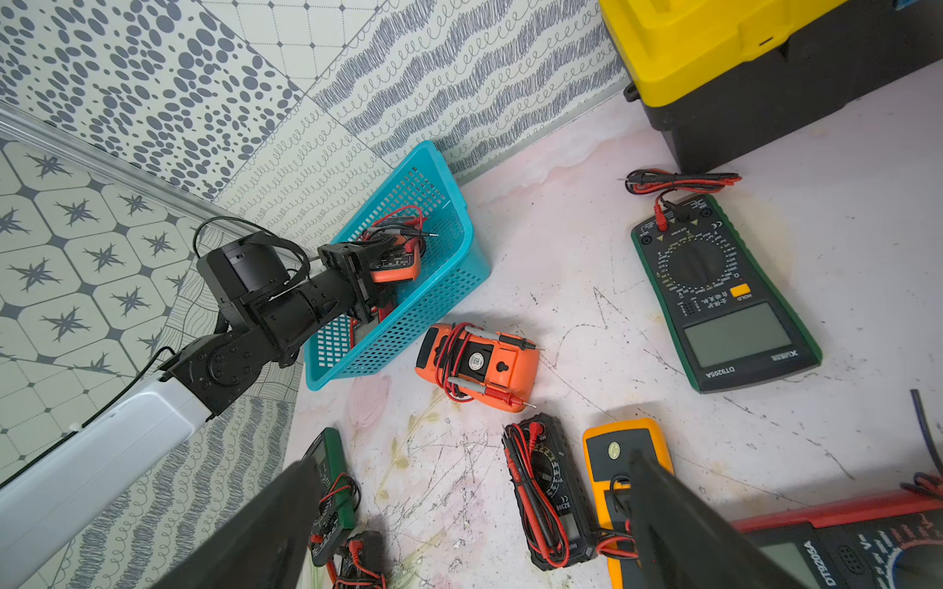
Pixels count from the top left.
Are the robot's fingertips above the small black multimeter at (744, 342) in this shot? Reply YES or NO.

NO

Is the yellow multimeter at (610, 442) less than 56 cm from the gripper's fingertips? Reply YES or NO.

YES

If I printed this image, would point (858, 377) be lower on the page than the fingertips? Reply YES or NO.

NO

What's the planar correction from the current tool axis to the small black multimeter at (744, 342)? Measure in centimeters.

22.5 cm to the right; 6.9 cm down

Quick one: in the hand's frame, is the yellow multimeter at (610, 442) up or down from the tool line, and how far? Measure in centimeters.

16.1 cm down

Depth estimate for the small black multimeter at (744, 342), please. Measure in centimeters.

26.9 cm

